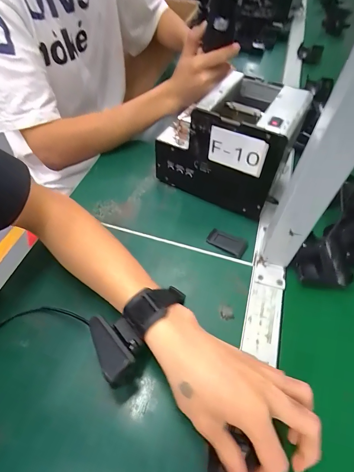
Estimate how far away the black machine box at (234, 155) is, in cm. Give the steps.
Opposite edges: (252, 77), (201, 199)
Real size ≈ 20.2 cm
Apparent size = √((252 − 201)² + (199 − 77)²) = 132 px
Focal length ≈ 290 px
Depth = focal length × real size ÷ apparent size = 290 × 20.2 ÷ 132 = 44.4 cm
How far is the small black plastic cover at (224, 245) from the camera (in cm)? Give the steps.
Opposite edges: (210, 232), (245, 251)
Real size ≈ 5.7 cm
Apparent size = √((245 − 210)² + (251 − 232)²) = 40 px
Depth = focal length × real size ÷ apparent size = 290 × 5.7 ÷ 40 = 41.3 cm
